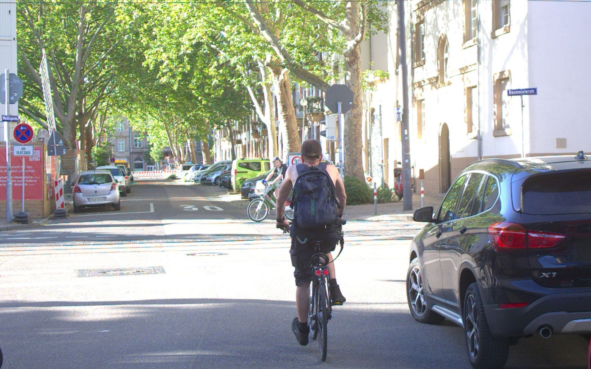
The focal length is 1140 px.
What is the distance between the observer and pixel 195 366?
29.7 feet

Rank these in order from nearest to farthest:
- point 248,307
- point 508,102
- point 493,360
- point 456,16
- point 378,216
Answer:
point 493,360, point 248,307, point 378,216, point 508,102, point 456,16

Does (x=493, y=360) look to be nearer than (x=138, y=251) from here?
Yes

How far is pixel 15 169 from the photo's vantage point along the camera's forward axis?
3767 cm

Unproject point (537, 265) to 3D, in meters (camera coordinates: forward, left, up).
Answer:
(8.11, -1.71, -0.57)

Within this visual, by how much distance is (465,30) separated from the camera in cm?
4153

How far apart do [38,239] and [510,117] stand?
16797 mm

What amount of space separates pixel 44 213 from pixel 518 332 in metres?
31.1

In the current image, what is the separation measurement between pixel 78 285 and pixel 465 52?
91.8 feet

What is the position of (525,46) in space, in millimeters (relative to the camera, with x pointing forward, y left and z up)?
(34984, -7020, 4182)

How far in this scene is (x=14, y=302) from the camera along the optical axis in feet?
46.4

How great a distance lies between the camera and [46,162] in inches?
1491

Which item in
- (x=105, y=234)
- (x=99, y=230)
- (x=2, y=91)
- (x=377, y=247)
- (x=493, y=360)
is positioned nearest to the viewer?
(x=493, y=360)

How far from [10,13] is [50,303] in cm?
2764

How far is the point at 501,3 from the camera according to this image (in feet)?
122

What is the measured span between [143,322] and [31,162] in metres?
27.0

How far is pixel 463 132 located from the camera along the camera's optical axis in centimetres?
4199

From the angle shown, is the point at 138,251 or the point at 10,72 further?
the point at 10,72

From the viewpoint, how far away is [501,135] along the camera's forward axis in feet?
123

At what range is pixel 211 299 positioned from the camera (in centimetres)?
1350

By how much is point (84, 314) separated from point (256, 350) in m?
3.58

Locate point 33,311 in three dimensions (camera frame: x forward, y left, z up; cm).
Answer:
(1331, 305, -147)

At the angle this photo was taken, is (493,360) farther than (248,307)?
No
